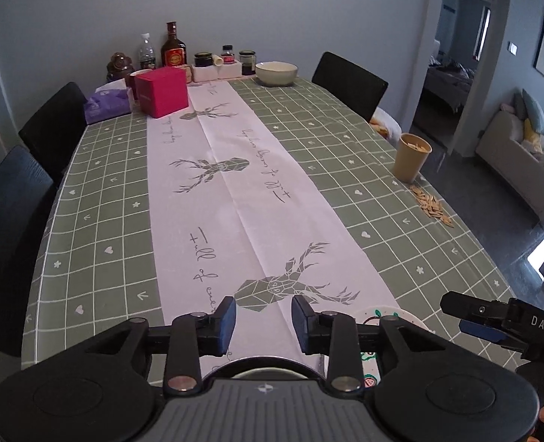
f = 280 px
Which lies at a shorter distance from the camera: the point at (174,380) or the point at (258,100)? -> The point at (174,380)
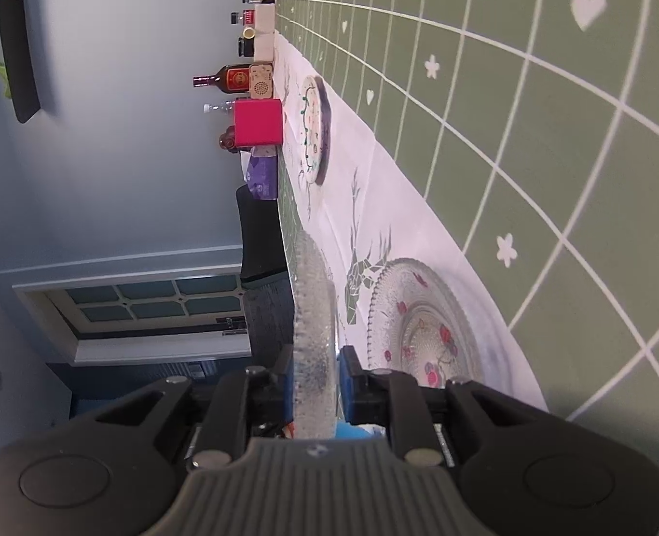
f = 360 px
Which lies at a shorter distance from the camera: the point at (59,51) or the point at (160,335)? -> The point at (59,51)
